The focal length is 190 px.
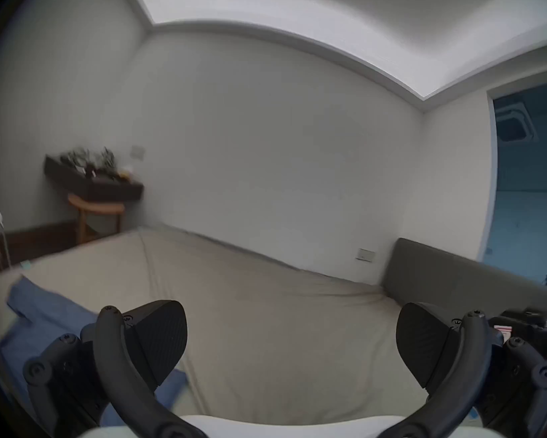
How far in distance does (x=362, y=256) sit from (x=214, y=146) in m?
1.55

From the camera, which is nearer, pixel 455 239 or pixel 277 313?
pixel 277 313

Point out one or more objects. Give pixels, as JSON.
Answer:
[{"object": "blue short-sleeved shirt", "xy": [48, 314]}]

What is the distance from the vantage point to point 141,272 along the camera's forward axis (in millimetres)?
673

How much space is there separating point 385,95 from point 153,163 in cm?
222.1

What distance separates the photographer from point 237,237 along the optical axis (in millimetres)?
1492

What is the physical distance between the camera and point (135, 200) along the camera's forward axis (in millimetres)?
1426

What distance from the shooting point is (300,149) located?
1410 millimetres

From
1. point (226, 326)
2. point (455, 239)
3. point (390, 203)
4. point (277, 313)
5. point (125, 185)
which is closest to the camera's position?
point (226, 326)

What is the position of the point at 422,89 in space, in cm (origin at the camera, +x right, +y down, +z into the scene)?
(162.8, -145.1, 132.3)

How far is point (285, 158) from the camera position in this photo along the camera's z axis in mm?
1418

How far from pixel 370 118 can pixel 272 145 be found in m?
0.92

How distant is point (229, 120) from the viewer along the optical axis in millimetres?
1367

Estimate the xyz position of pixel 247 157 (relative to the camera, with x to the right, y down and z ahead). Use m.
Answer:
(-0.209, -0.474, 1.412)

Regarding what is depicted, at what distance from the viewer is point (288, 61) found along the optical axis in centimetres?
129.3

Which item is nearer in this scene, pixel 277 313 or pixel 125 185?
pixel 277 313

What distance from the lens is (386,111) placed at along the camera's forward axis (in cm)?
136.8

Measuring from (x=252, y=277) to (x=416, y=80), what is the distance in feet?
8.07
